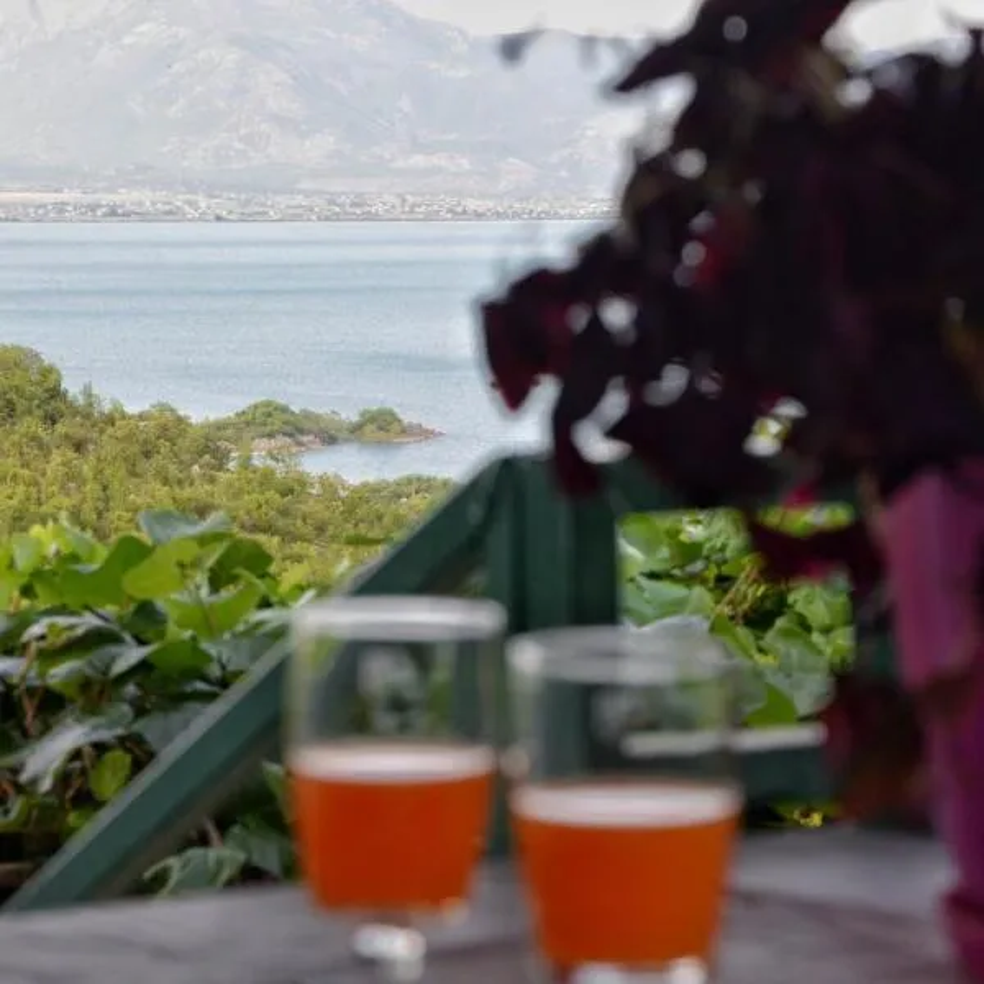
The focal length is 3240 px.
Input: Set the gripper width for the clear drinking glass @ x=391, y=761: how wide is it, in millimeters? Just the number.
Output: 68
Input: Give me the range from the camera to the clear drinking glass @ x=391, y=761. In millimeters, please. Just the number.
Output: 1065
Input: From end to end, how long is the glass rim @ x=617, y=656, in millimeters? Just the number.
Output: 71
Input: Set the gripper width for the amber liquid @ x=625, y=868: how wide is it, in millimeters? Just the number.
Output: 64
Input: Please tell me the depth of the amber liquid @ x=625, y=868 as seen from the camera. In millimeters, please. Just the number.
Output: 1010
